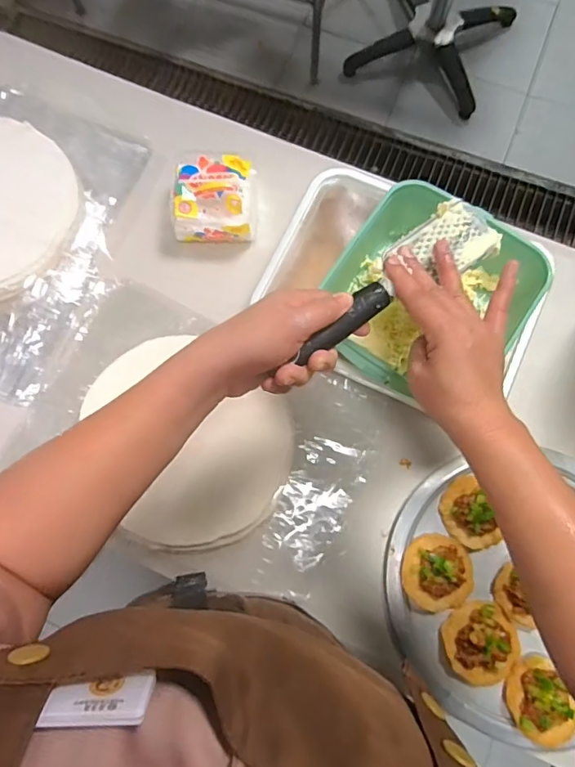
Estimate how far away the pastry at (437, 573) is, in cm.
54.4
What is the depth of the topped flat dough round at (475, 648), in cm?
52.7
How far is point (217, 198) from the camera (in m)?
0.608
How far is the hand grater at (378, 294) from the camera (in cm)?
40.8
